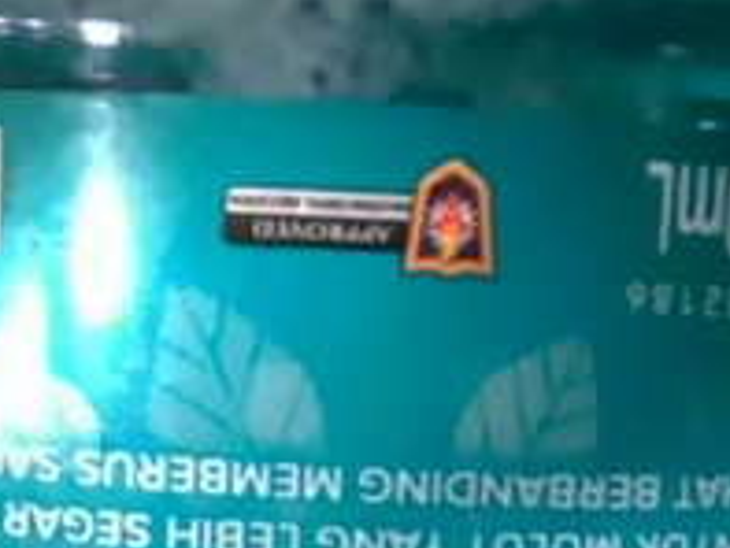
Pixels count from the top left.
From where this photo was taken, how far away is the spot at (450,216)?
a. 31 mm b. 59 mm

b

Depth of the spot at (27,490) from the viewer?
a. 59 mm b. 42 mm c. 30 mm

a

depth of the spot at (90,268)
a. 107 mm b. 59 mm

b

